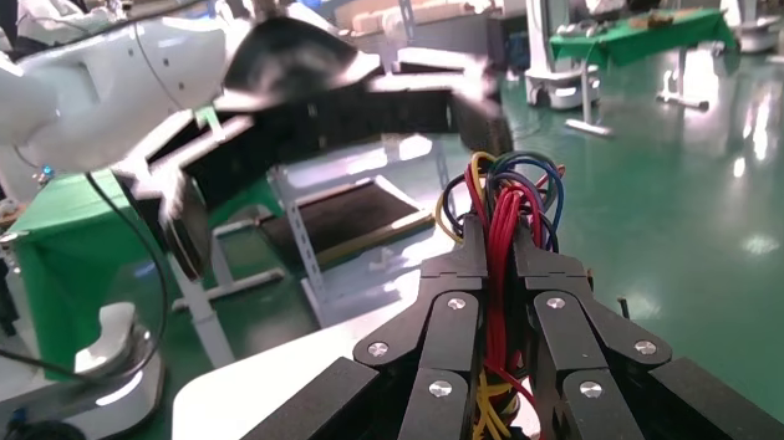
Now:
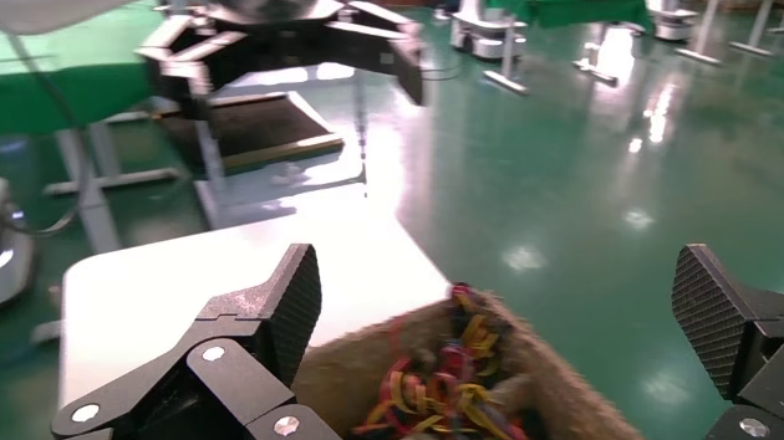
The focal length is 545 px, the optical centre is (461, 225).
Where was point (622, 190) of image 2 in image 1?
[736, 217]
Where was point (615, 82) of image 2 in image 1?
[704, 106]
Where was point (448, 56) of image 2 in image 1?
[525, 114]
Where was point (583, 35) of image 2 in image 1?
[660, 66]
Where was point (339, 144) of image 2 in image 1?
[430, 221]
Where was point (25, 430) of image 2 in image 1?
out of view
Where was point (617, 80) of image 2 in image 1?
[707, 103]
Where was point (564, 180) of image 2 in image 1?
[670, 218]
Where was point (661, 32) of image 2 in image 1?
[745, 46]
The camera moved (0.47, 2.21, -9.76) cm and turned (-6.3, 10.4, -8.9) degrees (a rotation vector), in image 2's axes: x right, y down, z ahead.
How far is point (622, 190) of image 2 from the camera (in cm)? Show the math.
In image 1: (736, 217)
Lens distortion: small
Corrected for the turn = (736, 217) rotated by (6.3, -10.4, 8.9) degrees = (625, 192)
Parallax in x = 625 - 622 = 3 px, too small to triangulate
Estimated depth ≈ 284.9 cm
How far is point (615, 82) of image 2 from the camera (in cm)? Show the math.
In image 1: (704, 106)
Lens distortion: small
Corrected for the turn = (704, 106) rotated by (6.3, -10.4, 8.9) degrees = (617, 82)
Parallax in x = 617 - 615 = 2 px, too small to triangulate
Estimated depth ≈ 446.0 cm
